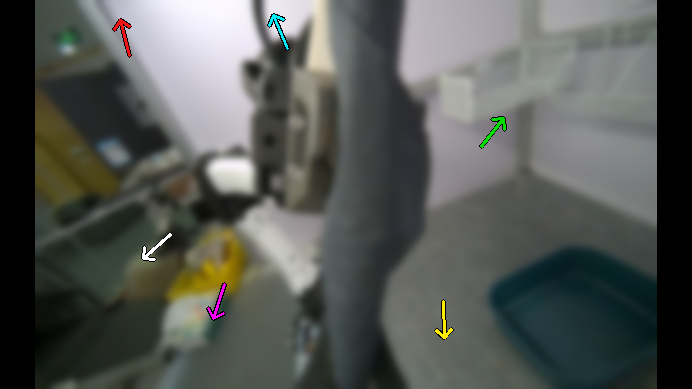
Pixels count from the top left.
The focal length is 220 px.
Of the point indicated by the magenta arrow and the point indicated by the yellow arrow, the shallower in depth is the point indicated by the yellow arrow.
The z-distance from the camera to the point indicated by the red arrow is 50.6 centimetres.
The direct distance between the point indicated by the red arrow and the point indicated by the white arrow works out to 145.9 centimetres.
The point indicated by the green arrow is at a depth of 73.3 centimetres.
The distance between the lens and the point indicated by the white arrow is 142.0 centimetres.
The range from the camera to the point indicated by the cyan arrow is 54.0 centimetres.
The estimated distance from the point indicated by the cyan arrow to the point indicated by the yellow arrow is 78.8 centimetres.
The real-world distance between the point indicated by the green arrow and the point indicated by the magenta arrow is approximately 107.9 centimetres.
